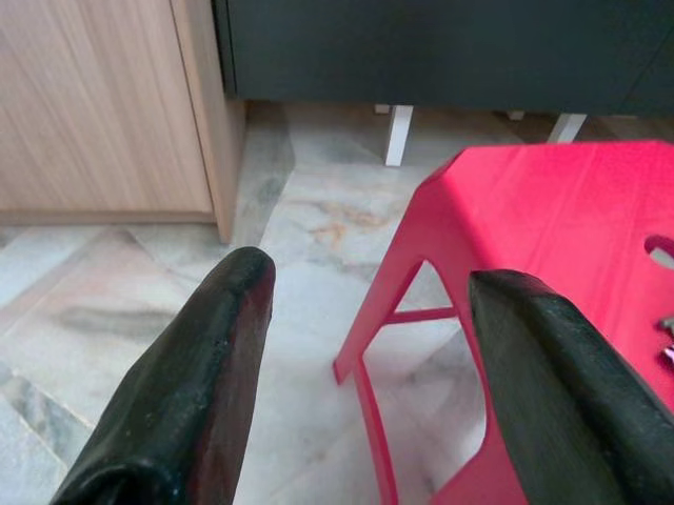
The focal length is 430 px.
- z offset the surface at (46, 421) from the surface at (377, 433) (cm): 9.2
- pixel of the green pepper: Not in the image
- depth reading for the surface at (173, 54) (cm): 55.4
